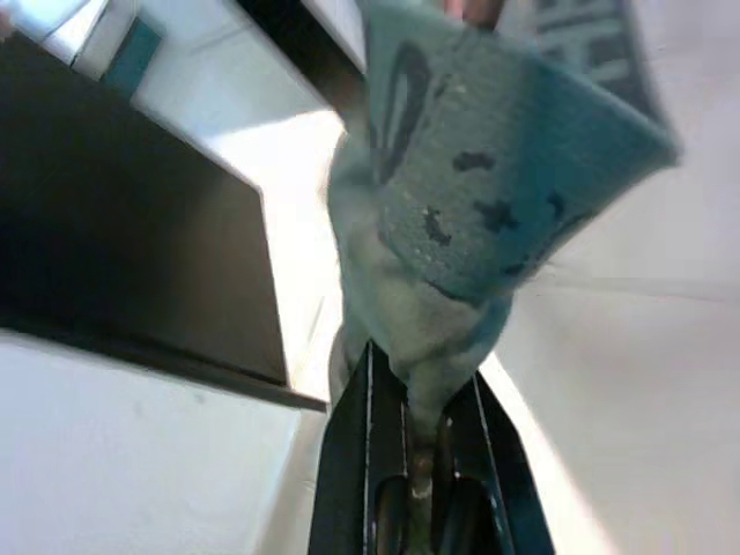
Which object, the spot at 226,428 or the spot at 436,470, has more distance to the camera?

the spot at 226,428

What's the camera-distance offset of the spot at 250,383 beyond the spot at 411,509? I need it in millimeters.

825 mm

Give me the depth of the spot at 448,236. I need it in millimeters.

67 mm

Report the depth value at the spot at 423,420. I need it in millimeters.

74 mm

